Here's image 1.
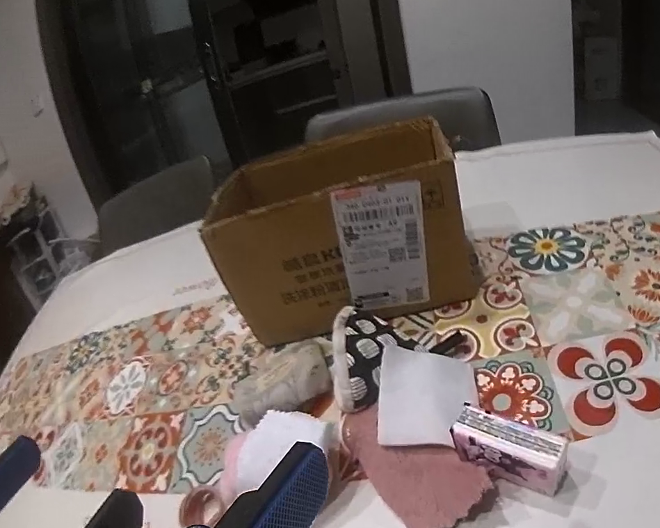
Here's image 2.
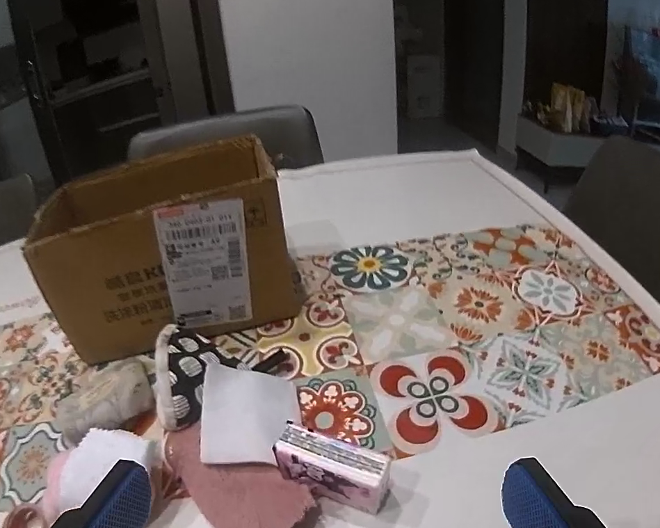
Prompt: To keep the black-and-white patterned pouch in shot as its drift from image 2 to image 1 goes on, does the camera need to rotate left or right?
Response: right

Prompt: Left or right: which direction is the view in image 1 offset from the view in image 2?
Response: left

